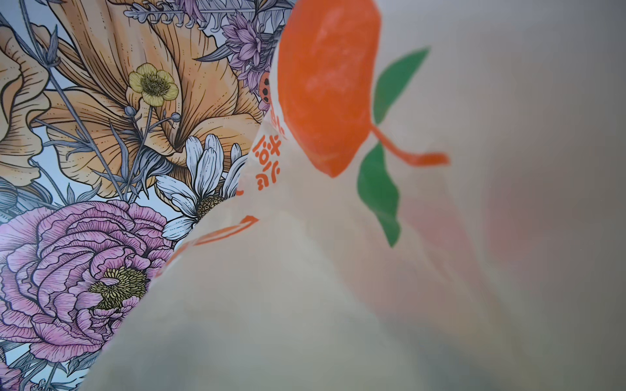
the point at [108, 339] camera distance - 473 mm
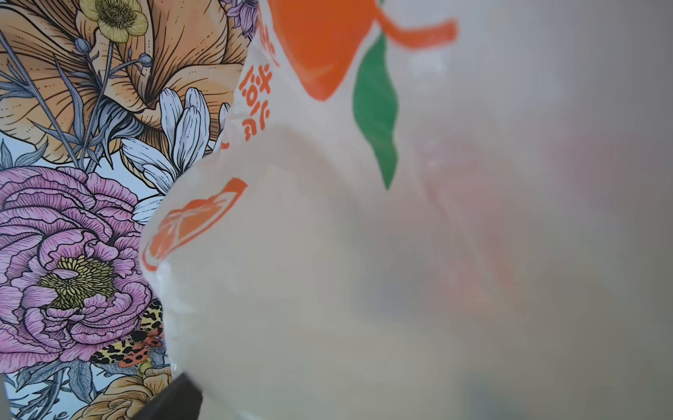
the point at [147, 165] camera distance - 413 mm
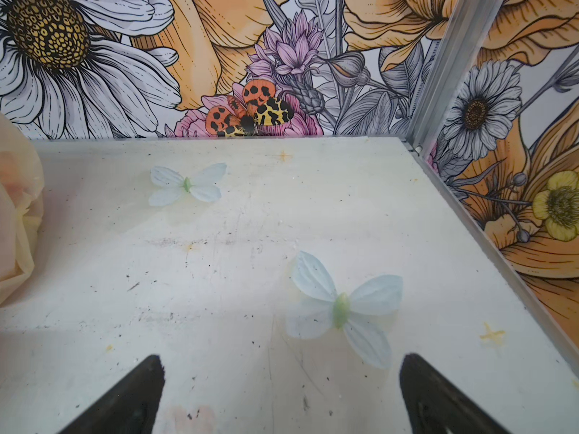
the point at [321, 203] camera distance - 305 mm
